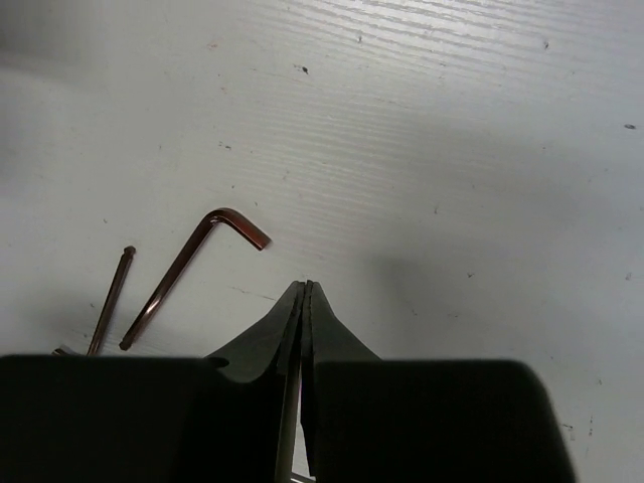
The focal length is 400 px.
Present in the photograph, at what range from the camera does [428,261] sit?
21.9 cm

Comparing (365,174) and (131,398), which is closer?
(131,398)

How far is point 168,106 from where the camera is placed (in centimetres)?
22.4

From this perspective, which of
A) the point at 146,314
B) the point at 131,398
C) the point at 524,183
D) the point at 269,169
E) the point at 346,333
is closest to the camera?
the point at 131,398

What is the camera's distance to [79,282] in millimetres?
296

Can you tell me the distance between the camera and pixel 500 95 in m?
0.180

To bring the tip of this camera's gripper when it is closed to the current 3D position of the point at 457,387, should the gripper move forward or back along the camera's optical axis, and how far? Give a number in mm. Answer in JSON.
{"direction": "back", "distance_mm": 117}

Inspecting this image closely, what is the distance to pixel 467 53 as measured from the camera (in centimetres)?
17.7

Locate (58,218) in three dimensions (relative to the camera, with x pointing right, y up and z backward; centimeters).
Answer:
(-18.7, 2.0, -27.7)

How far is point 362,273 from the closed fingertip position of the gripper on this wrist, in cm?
8.8

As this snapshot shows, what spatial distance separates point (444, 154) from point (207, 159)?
13.2 cm

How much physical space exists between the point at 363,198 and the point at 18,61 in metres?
0.225

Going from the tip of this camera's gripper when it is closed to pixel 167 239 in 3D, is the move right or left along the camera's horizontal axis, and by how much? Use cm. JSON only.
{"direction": "left", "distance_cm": 9.6}

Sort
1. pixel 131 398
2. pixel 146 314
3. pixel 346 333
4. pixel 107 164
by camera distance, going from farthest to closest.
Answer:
1. pixel 146 314
2. pixel 107 164
3. pixel 346 333
4. pixel 131 398

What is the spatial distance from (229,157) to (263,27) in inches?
2.75

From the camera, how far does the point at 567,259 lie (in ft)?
0.656

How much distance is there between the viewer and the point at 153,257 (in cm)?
26.8

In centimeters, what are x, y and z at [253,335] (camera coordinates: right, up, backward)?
(-1.6, -2.1, -9.4)

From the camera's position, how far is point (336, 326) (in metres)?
0.101

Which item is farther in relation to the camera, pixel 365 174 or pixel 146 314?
pixel 146 314

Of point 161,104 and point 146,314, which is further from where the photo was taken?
point 146,314

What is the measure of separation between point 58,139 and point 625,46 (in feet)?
1.014

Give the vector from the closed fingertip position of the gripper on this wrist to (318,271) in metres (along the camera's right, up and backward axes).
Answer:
(0.004, 0.002, -0.090)

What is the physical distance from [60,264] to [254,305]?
0.157 metres

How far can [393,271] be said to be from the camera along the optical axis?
22.7 cm

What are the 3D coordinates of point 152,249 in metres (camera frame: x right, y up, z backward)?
(-0.115, -0.001, -0.266)

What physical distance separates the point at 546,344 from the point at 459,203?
97 mm
